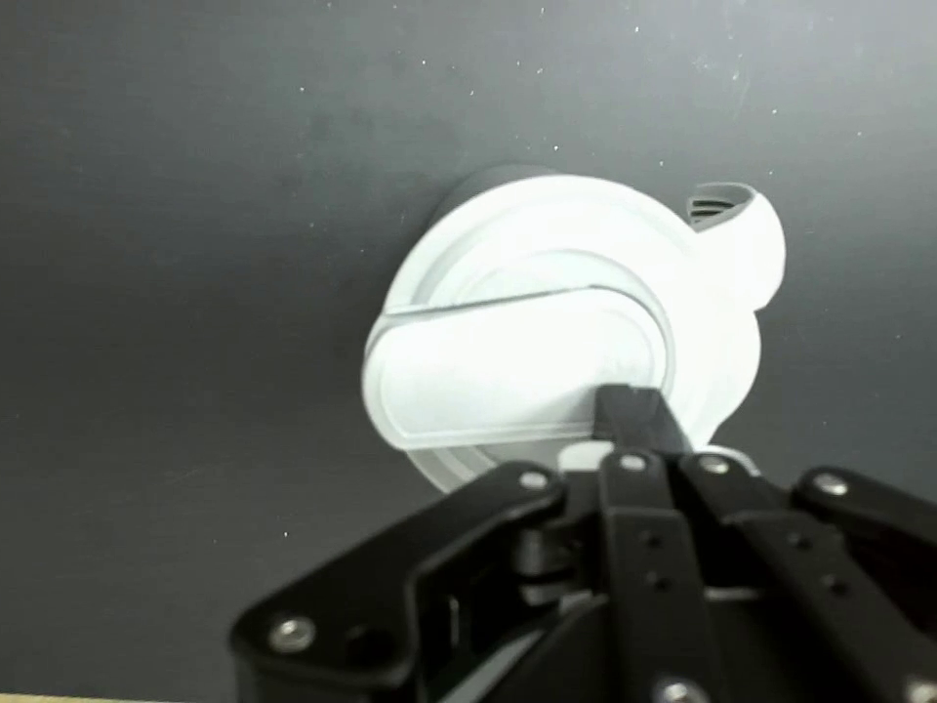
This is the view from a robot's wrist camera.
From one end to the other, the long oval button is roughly 2.9 inches.
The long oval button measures 1.4 inches across.
